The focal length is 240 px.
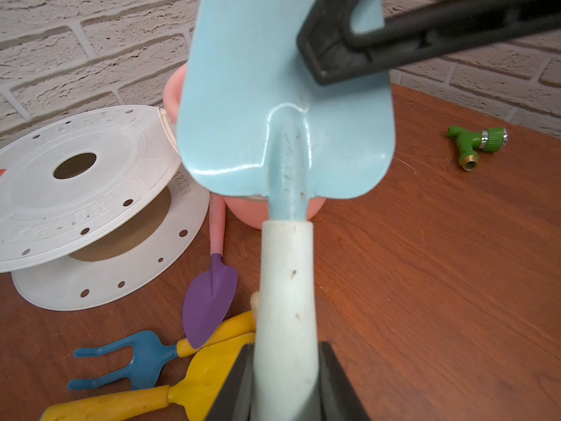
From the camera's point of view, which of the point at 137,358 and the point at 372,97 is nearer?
the point at 372,97

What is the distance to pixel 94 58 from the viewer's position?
1.333ft

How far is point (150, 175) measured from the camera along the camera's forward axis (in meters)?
0.296

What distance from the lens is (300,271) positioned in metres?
0.077

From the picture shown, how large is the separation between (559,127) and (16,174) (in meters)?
0.895

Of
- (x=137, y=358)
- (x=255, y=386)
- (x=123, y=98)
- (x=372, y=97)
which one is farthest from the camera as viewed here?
(x=123, y=98)

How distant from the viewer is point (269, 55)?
0.095 m

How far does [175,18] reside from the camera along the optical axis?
1.473ft

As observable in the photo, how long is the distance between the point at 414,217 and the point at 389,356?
0.189 m

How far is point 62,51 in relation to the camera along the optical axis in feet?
1.242

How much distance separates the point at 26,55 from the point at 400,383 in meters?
0.626

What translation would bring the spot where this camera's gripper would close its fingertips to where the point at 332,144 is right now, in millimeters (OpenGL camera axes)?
(18, 78, -2)

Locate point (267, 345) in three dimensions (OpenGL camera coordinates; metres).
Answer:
(-0.004, -0.039, -0.072)

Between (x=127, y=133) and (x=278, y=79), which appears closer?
(x=278, y=79)

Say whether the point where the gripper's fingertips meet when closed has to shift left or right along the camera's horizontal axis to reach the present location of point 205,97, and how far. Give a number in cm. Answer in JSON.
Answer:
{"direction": "left", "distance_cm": 3.3}

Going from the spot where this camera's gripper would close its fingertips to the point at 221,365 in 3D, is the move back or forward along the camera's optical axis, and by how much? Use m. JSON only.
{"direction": "forward", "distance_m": 0.150}

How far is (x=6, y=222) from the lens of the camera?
0.882ft

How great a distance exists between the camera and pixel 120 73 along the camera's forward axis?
43.5 centimetres

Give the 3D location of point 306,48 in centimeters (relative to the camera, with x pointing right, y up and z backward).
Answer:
(0.9, 5.2, -8.2)

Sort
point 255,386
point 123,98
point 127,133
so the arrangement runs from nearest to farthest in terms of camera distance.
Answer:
point 255,386, point 127,133, point 123,98

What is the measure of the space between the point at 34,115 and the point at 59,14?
148mm

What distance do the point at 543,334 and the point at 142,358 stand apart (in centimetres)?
43.5

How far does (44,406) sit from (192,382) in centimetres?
15.8

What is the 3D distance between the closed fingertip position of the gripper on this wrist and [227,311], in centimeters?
21.3

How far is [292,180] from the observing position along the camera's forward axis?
0.087 m

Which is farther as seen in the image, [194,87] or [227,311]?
[227,311]

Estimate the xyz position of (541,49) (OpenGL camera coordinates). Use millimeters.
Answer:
(459, 264, -410)
